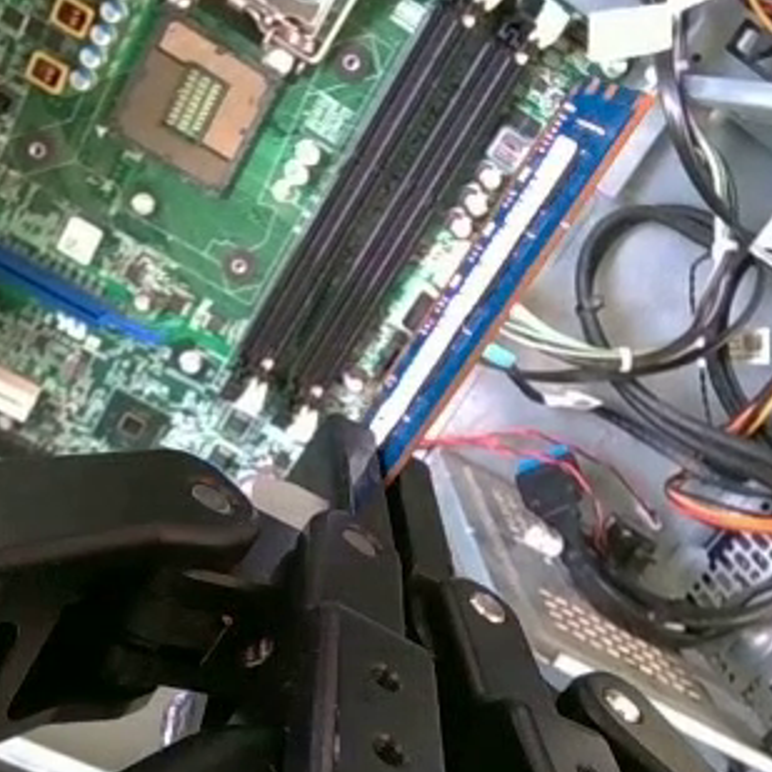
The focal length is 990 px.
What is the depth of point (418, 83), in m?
0.315
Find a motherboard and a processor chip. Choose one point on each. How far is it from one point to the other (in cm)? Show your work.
Motherboard: at (123, 186), depth ≈ 32.9 cm
Processor chip: at (196, 106), depth ≈ 31.8 cm
Offset in the image plane ≈ 3.4 cm
Depth offset = 32.9 - 31.8 = 1.1 cm
Total distance = sqrt(offset in the image plane^2 + depth offset^2) = sqrt(3.4^2 + 1.1^2) = 3.6 cm
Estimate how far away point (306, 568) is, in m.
0.110
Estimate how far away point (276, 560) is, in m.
0.116
